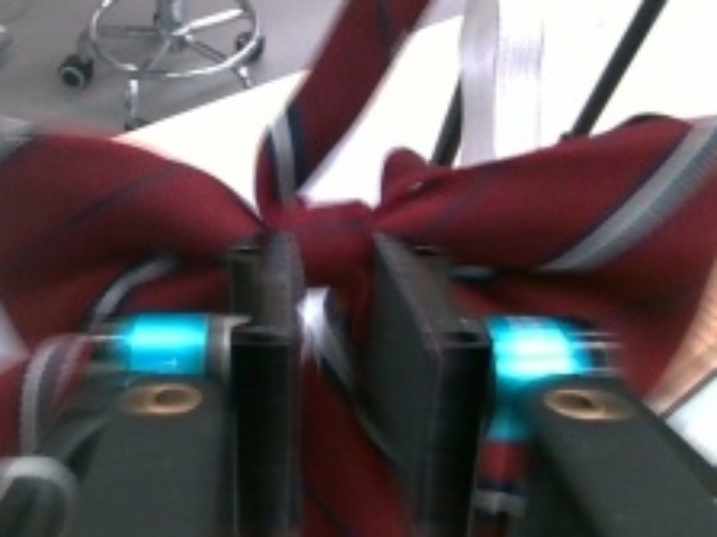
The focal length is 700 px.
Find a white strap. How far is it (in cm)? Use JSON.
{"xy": [500, 27], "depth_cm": 11.7}
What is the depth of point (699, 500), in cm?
5.6
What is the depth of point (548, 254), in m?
0.095
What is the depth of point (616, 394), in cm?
6.9
